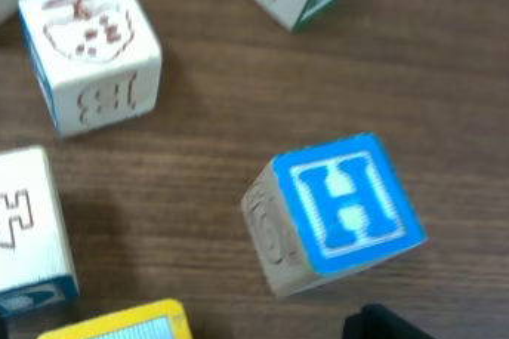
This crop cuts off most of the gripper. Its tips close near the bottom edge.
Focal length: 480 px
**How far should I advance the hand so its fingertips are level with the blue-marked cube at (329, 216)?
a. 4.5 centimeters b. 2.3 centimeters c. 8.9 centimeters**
b.

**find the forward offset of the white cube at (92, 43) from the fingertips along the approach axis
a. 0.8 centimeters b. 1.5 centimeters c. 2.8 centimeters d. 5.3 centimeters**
d.

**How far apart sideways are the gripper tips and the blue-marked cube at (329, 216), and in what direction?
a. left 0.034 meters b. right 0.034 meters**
b.

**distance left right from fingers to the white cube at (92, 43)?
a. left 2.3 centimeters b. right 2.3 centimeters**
a.

